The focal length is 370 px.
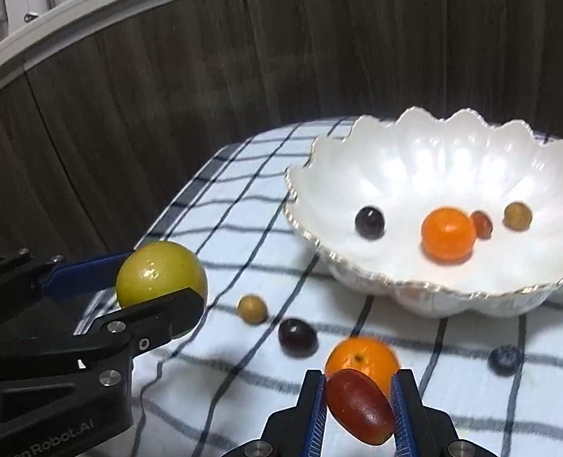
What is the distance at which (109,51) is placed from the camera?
0.519 metres

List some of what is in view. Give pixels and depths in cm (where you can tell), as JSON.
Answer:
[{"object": "red grape", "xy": [359, 406], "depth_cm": 10.0}, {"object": "dark grape", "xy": [298, 336], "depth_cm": 23.9}, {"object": "blueberry", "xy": [503, 360], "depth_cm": 18.7}, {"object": "tangerine", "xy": [362, 360]}, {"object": "tan round fruit", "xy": [252, 310], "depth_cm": 27.2}]

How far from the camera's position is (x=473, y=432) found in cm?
16.7

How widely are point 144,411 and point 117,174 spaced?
0.509 metres

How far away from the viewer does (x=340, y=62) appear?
679 mm

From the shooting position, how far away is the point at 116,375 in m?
0.091

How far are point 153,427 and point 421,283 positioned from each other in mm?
205

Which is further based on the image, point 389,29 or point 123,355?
point 389,29

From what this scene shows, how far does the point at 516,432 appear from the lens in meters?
0.156

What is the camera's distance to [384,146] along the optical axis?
0.384 metres

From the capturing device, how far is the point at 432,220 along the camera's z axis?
10.72 inches

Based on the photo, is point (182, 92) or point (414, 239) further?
point (182, 92)

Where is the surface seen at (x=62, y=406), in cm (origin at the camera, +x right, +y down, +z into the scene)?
(-6.0, 4.2, 7.5)

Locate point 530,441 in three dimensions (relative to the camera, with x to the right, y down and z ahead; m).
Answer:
(0.140, 0.122, 0.148)

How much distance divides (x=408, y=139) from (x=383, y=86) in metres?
0.420

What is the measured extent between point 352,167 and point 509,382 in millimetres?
259

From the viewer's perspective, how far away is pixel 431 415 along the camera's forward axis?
0.265ft
